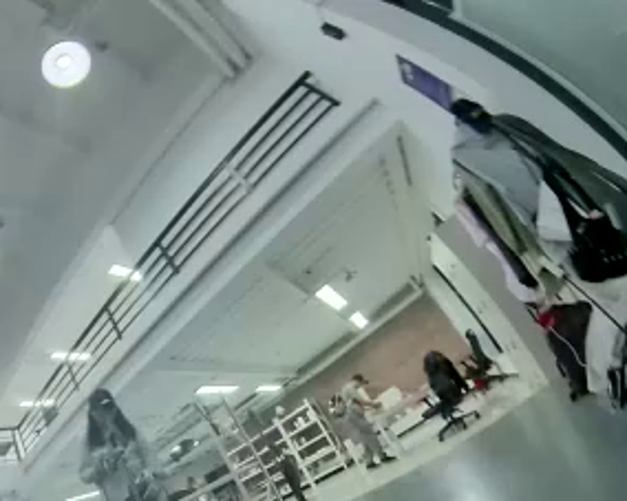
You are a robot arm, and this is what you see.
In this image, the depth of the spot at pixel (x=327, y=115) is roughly 3.61 m.
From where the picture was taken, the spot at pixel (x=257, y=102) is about 4.03 m away.
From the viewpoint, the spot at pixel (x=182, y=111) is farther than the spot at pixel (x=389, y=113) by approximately 1.01 m.
